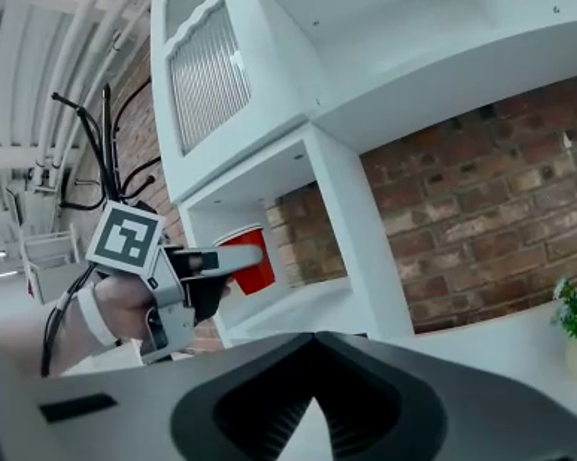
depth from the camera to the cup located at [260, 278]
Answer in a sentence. That's 294 millimeters.
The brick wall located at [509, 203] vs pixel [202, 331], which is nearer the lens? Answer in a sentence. It looks like the brick wall located at [509, 203] is nearer.
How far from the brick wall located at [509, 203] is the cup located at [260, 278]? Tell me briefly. Best guess: 532 millimeters.
